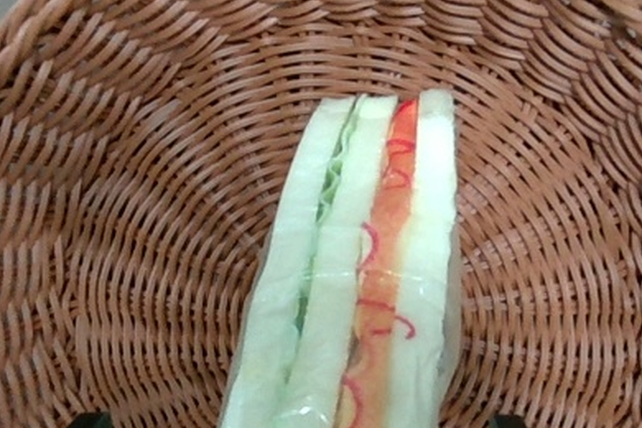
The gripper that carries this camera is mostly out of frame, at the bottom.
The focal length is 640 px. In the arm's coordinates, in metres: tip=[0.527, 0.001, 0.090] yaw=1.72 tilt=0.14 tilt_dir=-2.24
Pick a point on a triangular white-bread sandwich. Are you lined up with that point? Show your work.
Triangular white-bread sandwich: at (348, 359)
Spot straight below the gripper: (306, 423)
Gap right in the picture ≈ 0.012 m
Gap up in the picture ≈ 0.020 m
Picture right, in the arm's axes = (cos(yaw), sin(yaw)) = (cos(1.72), sin(1.72)) = (-0.149, 0.989)
Picture up, in the arm's axes = (-sin(yaw), cos(yaw)) = (-0.989, -0.149)
Move = gap right × picture right + gap up × picture up = 0.012 × (-0.149, 0.989) + 0.020 × (-0.989, -0.149) = (-0.022, 0.009) m
Goal = tip + move = (0.527, 0.001) + (-0.022, 0.009) = (0.505, 0.010) m
Length of the move = √((-0.022)² + 0.009²) = 0.024 m
Lined up (within 0.02 m)? 0.024 ≥ 0.02, so no
